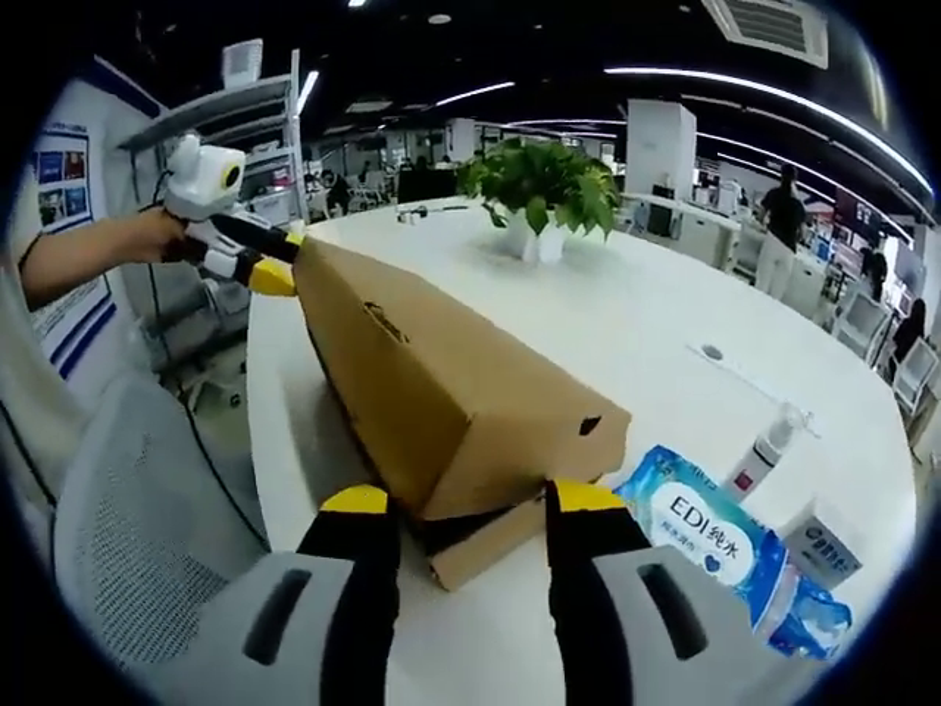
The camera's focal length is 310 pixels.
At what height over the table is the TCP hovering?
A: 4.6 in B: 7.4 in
A: 4.6 in
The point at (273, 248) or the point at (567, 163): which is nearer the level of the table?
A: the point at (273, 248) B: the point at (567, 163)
A: the point at (273, 248)
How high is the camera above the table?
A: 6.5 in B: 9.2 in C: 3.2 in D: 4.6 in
B: 9.2 in
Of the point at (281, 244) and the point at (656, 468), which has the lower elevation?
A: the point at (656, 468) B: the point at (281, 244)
A: the point at (656, 468)
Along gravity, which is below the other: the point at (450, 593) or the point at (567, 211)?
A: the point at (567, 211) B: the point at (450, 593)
B: the point at (450, 593)
